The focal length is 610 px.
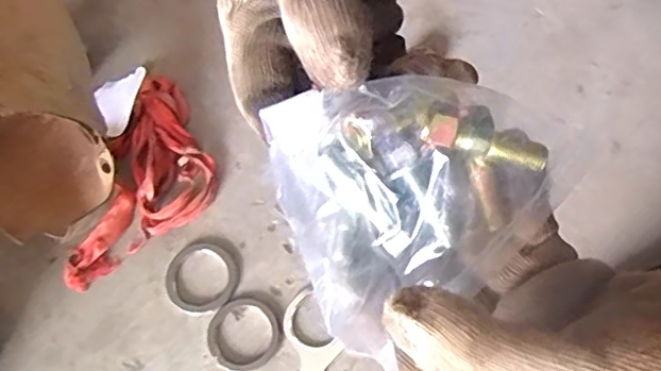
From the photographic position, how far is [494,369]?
17.0cm

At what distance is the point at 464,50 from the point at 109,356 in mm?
391

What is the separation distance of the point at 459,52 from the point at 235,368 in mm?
329

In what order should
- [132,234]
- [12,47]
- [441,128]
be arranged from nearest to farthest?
[441,128] → [12,47] → [132,234]

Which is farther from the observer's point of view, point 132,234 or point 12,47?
point 132,234

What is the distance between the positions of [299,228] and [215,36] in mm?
400

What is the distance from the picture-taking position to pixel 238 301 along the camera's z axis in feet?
1.59

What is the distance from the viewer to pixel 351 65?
0.724 feet

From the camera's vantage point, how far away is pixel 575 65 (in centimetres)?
53.5

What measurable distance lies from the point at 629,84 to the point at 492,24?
13.1 cm

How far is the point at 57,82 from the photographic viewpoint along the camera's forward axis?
480 millimetres

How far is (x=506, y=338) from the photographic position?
0.17 metres

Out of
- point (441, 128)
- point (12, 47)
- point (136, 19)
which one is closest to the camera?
point (441, 128)

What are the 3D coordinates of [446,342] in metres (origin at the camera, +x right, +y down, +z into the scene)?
(0.034, 0.046, 0.179)

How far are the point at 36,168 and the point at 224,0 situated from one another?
0.33 metres

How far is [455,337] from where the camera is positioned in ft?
0.59

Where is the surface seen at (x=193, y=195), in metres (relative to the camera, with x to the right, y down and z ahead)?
(-0.111, 0.008, 0.505)

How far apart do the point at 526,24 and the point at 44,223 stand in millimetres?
438

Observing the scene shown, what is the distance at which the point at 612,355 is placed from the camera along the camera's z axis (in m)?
0.16

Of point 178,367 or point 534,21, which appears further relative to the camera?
point 534,21

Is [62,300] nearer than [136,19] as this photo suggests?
Yes

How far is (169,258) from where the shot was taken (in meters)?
0.50

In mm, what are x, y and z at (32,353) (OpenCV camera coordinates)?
(-232, 131, 490)
